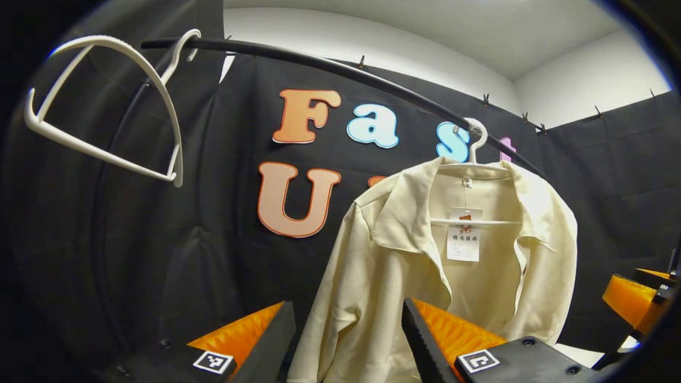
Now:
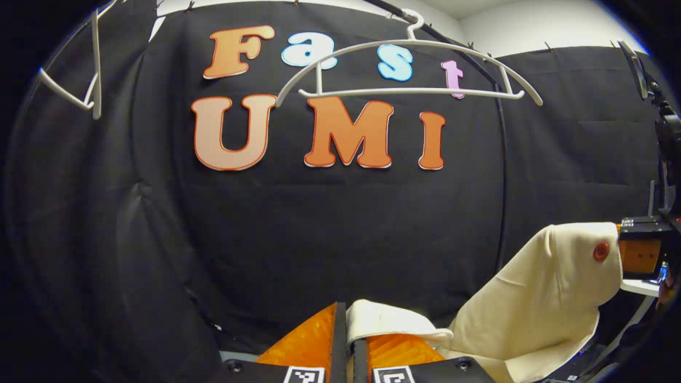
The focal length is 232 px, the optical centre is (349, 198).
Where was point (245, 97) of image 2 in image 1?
[310, 169]
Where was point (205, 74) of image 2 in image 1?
[274, 137]
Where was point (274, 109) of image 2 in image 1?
[337, 186]
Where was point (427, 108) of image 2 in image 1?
hidden
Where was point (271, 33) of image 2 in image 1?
[337, 101]
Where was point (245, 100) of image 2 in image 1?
[310, 172]
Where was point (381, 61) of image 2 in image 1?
[439, 141]
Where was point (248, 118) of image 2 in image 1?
[311, 191]
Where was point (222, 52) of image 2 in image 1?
[291, 115]
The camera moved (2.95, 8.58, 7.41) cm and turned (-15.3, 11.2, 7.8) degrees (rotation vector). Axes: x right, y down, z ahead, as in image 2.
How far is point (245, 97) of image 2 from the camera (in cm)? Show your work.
Match in image 1: (310, 169)
Lens distortion: too large to triangulate
Depth ≈ 68.4 cm
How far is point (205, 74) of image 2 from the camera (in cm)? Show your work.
Match in image 1: (274, 137)
Lens distortion: too large to triangulate
Depth ≈ 62.9 cm
